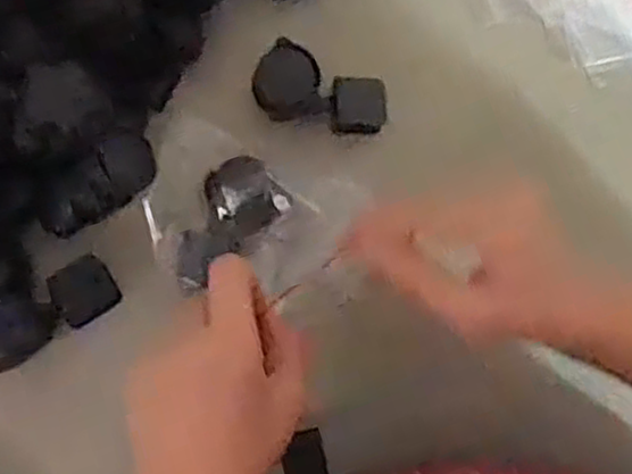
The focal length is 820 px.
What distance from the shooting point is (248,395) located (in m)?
0.415

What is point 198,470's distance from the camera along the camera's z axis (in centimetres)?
40.0

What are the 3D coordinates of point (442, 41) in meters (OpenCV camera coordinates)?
(0.089, -0.138, 0.563)

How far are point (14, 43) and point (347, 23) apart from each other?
0.222 meters

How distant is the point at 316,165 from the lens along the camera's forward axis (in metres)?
0.514

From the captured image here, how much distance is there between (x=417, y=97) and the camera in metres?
0.554

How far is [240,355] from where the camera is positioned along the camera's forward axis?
1.355 ft

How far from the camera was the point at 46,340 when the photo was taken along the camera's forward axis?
0.499m

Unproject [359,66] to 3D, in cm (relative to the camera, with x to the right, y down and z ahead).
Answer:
(3.0, -11.9, 55.4)

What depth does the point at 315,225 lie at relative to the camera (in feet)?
1.535

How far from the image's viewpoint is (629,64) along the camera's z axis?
554mm

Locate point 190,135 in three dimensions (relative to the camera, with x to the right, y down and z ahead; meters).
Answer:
(-0.081, -0.067, 0.526)

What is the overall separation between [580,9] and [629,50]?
0.043 m

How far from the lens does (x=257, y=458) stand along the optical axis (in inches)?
16.51
